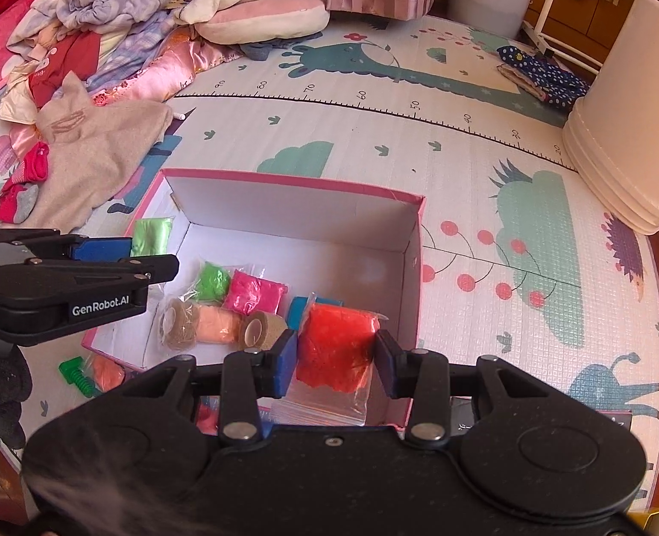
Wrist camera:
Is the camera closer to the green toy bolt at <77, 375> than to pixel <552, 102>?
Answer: yep
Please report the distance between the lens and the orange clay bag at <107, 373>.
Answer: roughly 0.296 meters
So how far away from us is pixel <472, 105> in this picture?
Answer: roughly 0.527 meters
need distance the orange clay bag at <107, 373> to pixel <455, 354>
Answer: roughly 0.403 meters
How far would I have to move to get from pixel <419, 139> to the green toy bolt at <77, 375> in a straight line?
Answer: roughly 0.601 meters
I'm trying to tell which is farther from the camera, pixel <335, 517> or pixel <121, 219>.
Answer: pixel <121, 219>
